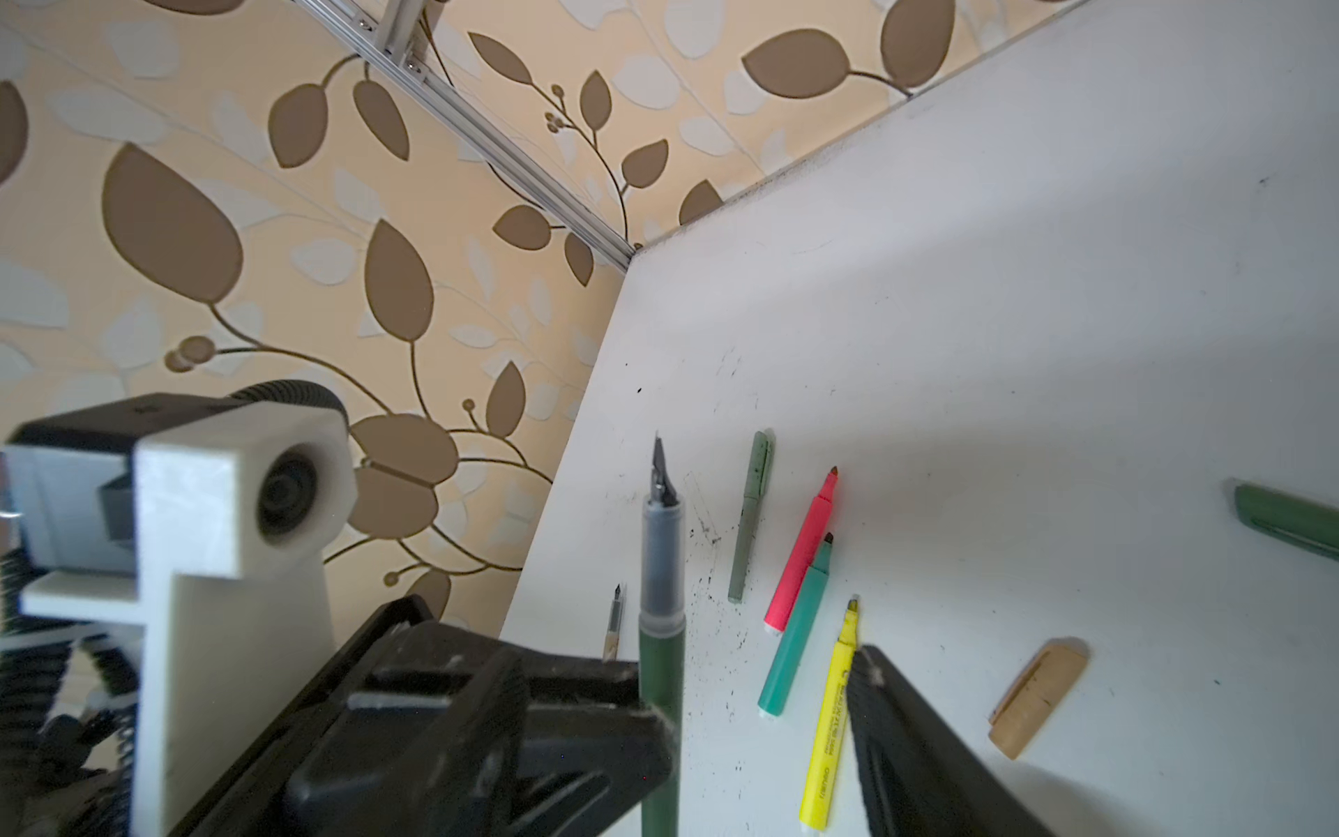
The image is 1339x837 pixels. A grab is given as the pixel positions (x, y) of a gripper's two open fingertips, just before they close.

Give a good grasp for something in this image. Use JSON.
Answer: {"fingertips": [[779, 569], [838, 601]]}

